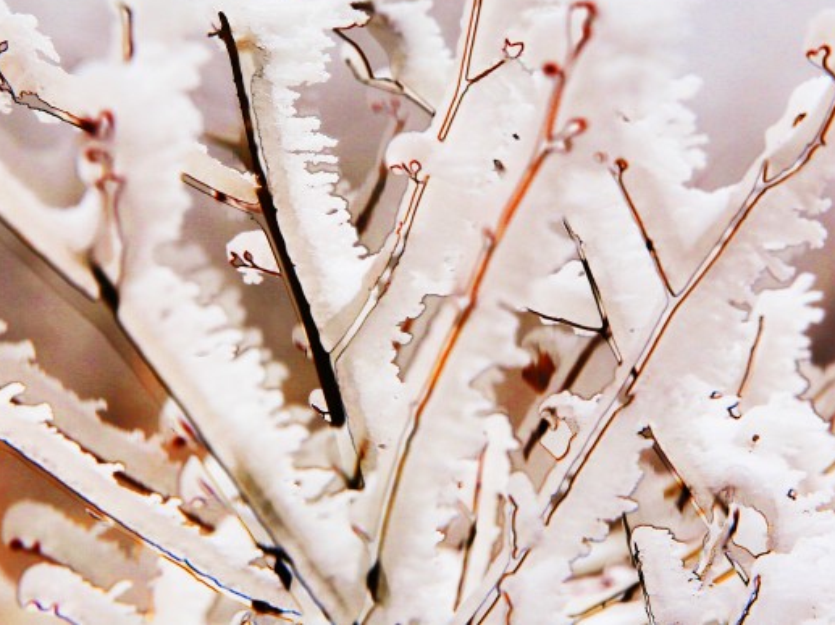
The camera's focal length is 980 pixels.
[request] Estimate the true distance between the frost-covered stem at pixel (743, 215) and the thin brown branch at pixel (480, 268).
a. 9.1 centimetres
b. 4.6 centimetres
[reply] a
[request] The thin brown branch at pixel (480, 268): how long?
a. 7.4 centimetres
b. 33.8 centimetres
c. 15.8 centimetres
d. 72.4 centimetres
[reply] c
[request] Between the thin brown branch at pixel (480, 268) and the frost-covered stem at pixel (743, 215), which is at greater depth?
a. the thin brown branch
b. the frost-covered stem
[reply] b
